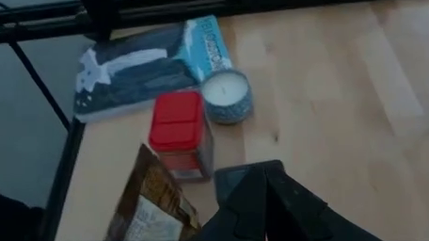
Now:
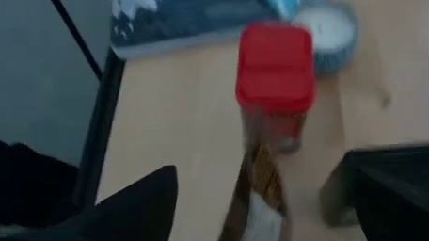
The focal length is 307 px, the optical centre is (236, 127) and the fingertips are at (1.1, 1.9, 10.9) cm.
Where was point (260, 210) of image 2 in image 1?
[153, 211]
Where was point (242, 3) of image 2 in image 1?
[173, 76]
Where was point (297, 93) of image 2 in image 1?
[187, 137]
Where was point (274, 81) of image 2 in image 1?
[173, 130]
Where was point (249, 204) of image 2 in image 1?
[136, 204]
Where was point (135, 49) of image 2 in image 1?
[92, 115]
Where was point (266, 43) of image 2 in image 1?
[171, 105]
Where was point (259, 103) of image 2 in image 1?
[163, 147]
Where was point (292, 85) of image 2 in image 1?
[184, 132]
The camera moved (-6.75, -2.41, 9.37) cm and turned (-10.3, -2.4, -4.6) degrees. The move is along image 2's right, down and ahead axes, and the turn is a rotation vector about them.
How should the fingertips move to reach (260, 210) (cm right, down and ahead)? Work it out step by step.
Match in image 1: (153, 211)
Lens distortion: small
With the camera's turn undone = (153, 211) rotated by (10.3, 2.4, 4.6) degrees = (165, 147)
Parallax in x = 165 − 260 = -95 px
Pixels from centre = 165 − 236 = -71 px
Depth = (focal length × move right − pixels from centre × move ahead) ÷ parallax = (307 × (-6.75) − (-71) × 9.37) ÷ (-95) = (-2072.25 − (-665.27)) ÷ (-95) = -1406.98 ÷ (-95) = 14.8 cm
Right of the camera = (x − centre x) × depth ÷ focal length = (260 − 236) × 14.8 ÷ 307 = 1.2 cm
Down from the camera = (y − centre y) × depth ÷ focal length = (210 − 127) × 14.8 ÷ 307 = 4.0 cm
Offset = (right, down, depth) − fingertips = (1.2, 4.0, 14.8) − (1.1, 1.9, 10.9) = (0.1, 2.1, 3.9) cm
Between the fingers? no
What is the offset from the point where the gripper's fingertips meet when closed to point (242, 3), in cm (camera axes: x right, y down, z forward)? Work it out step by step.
Match in image 1: (173, 76)
Lens distortion: small
With the camera's turn undone = (173, 76) rotated by (10.3, 2.4, 4.6) degrees = (190, 13)
Parallax in x = 190 − 242 = -52 px
Pixels from centre = 190 − 236 = -46 px
Depth = (focal length × move right − pixels from centre × move ahead) ÷ parallax = (307 × (-6.75) − (-46) × 9.37) ÷ (-52) = (-2072.25 − (-431.02)) ÷ (-52) = -1641.23 ÷ (-52) = 31.6 cm
Right of the camera = (x − centre x) × depth ÷ focal length = (242 − 236) × 31.6 ÷ 307 = 0.6 cm
Down from the camera = (y − centre y) × depth ÷ focal length = (3 − 127) × 31.6 ÷ 307 = -12.8 cm
Offset = (right, down, depth) − fingertips = (0.6, -12.8, 31.6) − (1.1, 1.9, 10.9) = (-0.5, -14.7, 20.7) cm
Between the fingers? no
